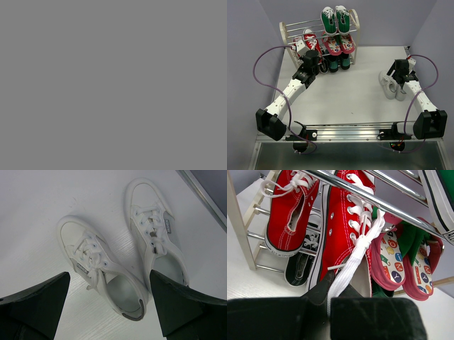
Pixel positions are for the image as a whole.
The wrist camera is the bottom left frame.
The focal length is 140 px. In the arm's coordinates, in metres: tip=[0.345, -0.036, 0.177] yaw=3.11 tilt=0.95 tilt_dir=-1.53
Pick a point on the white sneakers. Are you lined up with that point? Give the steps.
White sneakers: at (88, 258)
Spot straight below the gripper: (115, 271)
Error right in the image ≈ -0.046 m
Error up in the image ≈ 0.022 m
Image right, in the arm's axes = (cos(yaw), sin(yaw)) = (cos(3.11), sin(3.11)) = (-1.000, 0.032)
Image up, in the arm's axes = (-sin(yaw), cos(yaw)) = (-0.032, -1.000)
Move = error right × image right + error up × image up = -0.046 × (-1.000, 0.032) + 0.022 × (-0.032, -1.000) = (0.045, -0.023) m
New position = tip + move = (0.345, -0.036) + (0.045, -0.023) = (0.390, -0.059) m
Length of the move = √(0.045² + (-0.023)²) = 0.051 m
Lined up (within 0.02 m)? 0.051 ≥ 0.02, so no
